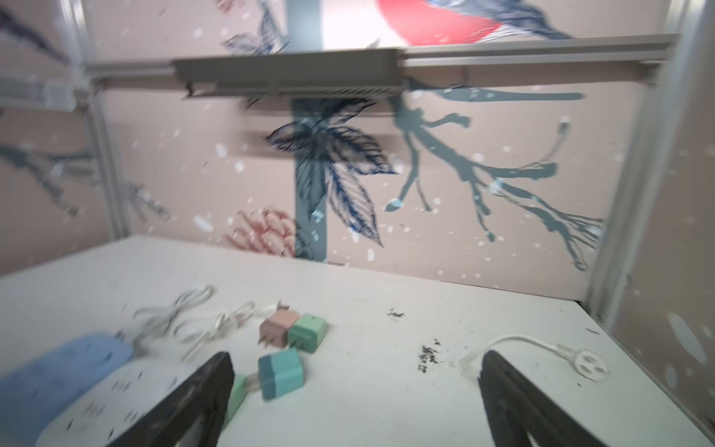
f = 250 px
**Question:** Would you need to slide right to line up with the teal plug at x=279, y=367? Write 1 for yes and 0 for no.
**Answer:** 0

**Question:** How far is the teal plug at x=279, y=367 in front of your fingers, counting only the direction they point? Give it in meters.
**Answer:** The forward offset of the teal plug at x=279, y=367 from the gripper's fingertips along the gripper's pointing direction is 0.127 meters.

